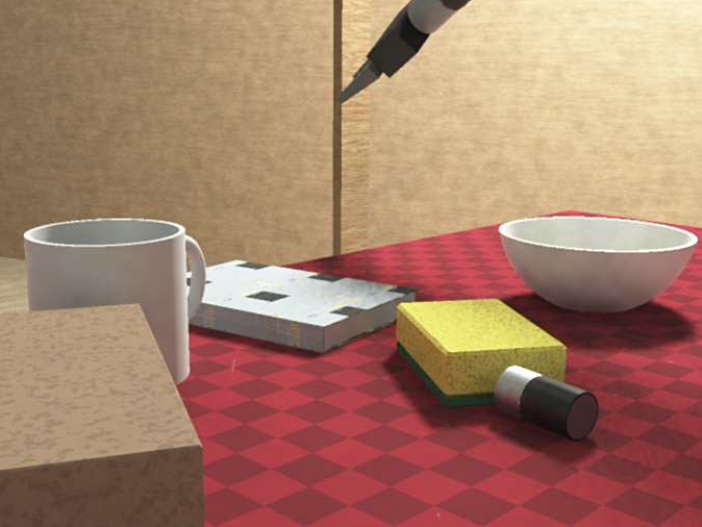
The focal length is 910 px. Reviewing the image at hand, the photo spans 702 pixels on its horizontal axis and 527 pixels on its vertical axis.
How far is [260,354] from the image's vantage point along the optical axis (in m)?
0.596

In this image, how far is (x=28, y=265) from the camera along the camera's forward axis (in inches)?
20.32

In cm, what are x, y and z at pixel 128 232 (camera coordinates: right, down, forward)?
(-14.0, -1.9, 58.1)

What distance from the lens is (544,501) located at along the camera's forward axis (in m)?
0.396

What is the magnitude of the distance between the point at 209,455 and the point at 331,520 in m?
0.088

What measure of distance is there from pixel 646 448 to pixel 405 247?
52.1cm

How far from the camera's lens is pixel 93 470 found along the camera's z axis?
29.5 centimetres

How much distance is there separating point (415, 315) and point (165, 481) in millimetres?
291

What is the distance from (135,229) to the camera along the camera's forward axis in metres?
0.579

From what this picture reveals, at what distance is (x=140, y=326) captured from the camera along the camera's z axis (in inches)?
17.40

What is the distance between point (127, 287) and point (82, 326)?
0.065 m

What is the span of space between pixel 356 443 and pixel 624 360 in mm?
219

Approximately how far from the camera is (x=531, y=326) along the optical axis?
0.549 meters

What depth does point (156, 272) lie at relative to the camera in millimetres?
513

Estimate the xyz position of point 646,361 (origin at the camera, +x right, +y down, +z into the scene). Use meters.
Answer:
(0.191, 0.064, 0.586)

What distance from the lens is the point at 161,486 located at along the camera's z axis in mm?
303

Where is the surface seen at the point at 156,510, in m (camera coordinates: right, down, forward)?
(-0.064, 0.082, 0.304)
